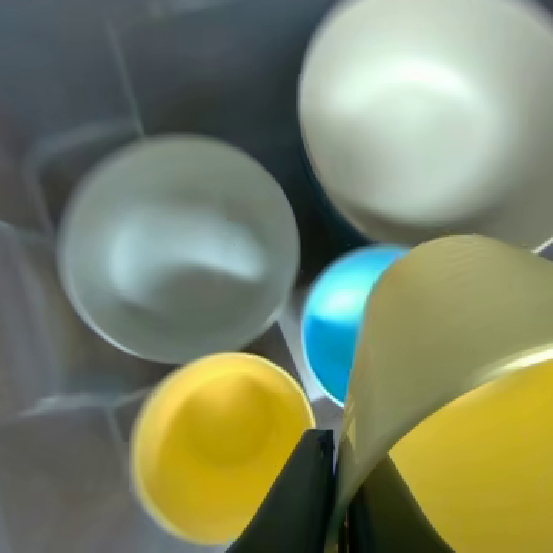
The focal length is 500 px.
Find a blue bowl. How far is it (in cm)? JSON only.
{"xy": [347, 278], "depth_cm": 21.2}
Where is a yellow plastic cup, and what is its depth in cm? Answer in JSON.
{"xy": [225, 417], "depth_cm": 28.2}
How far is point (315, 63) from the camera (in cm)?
26.4
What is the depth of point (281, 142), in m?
0.347
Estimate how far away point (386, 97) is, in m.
0.325
